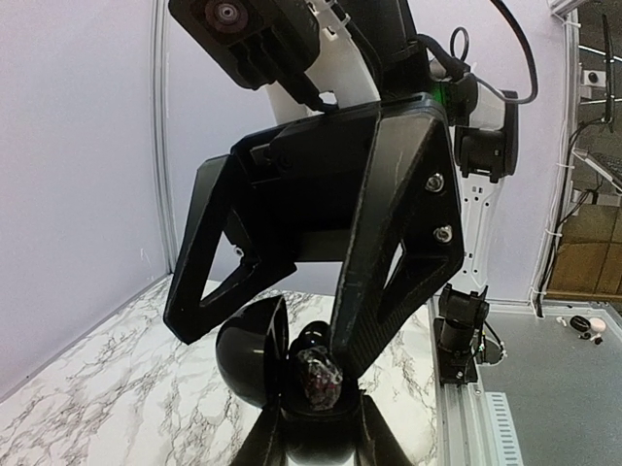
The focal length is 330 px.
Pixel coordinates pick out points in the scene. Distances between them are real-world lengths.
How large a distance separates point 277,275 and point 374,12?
0.149 m

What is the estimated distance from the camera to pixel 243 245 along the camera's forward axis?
5.95 inches

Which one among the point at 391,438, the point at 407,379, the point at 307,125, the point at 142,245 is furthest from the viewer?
the point at 142,245

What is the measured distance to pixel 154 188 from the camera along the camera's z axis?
32.87 inches

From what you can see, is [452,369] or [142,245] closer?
[452,369]

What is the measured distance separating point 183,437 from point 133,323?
349 millimetres

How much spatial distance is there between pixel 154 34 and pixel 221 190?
88.5cm

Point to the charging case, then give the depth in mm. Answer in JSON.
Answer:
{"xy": [248, 361], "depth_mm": 77}

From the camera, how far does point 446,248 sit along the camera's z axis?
11.5 centimetres

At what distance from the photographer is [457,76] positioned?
0.205 m

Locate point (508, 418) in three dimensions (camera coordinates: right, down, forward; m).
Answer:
(0.298, 0.279, 0.398)

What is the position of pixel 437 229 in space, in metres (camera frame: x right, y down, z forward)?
(0.044, -0.004, 0.114)

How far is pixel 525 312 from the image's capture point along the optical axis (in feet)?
2.220

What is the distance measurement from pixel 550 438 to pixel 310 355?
51.7 centimetres

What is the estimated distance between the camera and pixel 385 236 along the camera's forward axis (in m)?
0.082

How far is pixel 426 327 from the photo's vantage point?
644mm

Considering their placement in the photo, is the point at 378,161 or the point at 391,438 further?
the point at 378,161

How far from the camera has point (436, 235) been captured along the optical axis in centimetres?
11.5
